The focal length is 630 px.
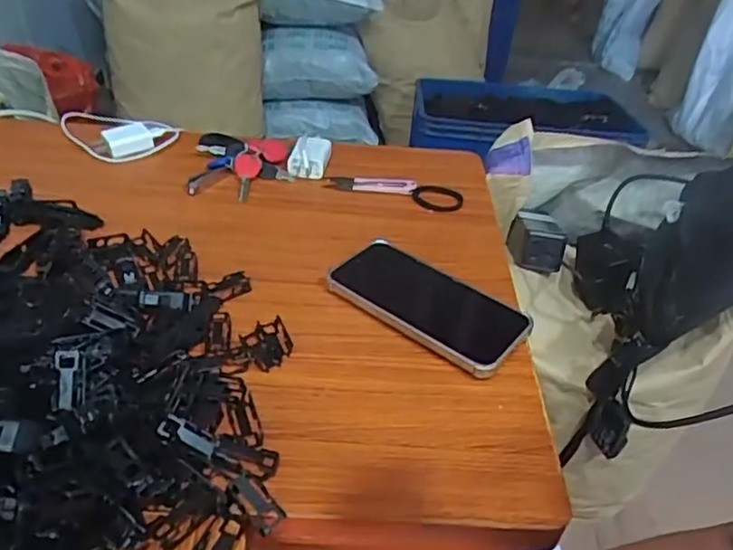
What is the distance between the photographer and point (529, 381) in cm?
47.8

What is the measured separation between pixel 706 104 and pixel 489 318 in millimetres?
1830

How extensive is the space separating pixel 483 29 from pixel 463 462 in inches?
74.08

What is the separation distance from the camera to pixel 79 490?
1.065 ft

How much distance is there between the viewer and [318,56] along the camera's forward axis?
194.6 cm

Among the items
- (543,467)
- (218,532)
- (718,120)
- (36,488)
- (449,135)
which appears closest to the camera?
(36,488)

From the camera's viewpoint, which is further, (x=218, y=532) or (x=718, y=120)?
(x=718, y=120)

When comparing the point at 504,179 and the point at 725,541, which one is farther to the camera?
the point at 504,179

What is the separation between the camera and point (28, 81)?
3.338ft

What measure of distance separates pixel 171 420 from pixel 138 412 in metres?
0.021

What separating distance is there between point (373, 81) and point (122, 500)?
1702mm

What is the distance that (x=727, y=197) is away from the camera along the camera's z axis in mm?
695

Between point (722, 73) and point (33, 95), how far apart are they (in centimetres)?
193.7

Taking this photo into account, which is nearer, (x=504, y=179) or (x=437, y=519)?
(x=437, y=519)

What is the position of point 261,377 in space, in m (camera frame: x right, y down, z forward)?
(-0.079, 0.077, 0.466)

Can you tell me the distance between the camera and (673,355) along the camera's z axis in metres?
0.702

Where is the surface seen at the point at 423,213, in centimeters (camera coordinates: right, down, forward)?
(6.0, -6.4, 65.5)

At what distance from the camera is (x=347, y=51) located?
6.379 feet

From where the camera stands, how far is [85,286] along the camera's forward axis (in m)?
0.504

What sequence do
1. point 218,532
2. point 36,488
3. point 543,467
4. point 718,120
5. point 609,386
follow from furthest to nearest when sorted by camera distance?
1. point 718,120
2. point 609,386
3. point 543,467
4. point 218,532
5. point 36,488

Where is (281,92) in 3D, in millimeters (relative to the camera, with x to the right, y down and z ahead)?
(-267, -575, 1972)

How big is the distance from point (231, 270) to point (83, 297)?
12.4cm

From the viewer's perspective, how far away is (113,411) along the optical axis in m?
0.379
